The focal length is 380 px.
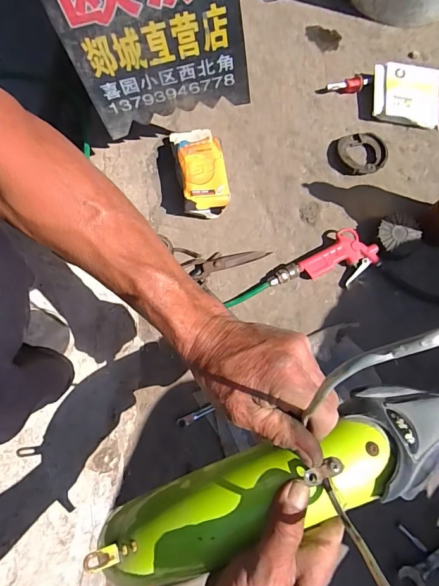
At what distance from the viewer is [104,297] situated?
582 mm

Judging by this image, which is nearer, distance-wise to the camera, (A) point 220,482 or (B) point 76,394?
(A) point 220,482

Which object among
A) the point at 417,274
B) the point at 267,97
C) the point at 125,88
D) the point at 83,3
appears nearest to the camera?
the point at 83,3

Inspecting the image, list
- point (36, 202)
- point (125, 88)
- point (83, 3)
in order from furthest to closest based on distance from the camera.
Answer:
point (125, 88) → point (83, 3) → point (36, 202)

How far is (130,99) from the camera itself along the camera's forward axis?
507mm

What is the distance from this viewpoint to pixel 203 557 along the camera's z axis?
0.292 metres

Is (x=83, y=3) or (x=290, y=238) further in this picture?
(x=290, y=238)

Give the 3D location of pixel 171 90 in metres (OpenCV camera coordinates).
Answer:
(-0.064, -0.268, 0.507)

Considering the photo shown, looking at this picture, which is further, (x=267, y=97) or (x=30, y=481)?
(x=267, y=97)

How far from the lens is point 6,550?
1.580ft

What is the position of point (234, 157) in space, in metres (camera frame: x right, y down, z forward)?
(0.028, -0.240, 0.679)

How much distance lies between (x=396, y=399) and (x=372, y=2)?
2.567 feet

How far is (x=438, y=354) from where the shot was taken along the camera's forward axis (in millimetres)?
617

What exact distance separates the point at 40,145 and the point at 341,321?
0.489 m

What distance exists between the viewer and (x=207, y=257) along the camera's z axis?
24.73 inches

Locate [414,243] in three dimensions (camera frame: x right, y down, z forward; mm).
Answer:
(318, -80, 622)

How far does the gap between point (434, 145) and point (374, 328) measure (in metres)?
0.376

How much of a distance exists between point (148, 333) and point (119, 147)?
0.330 m

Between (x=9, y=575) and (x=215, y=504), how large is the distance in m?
0.380

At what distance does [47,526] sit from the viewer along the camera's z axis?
0.500 meters

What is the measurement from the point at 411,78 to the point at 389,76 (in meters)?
0.048

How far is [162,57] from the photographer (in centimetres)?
46.0

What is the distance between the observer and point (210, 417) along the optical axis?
22.54 inches
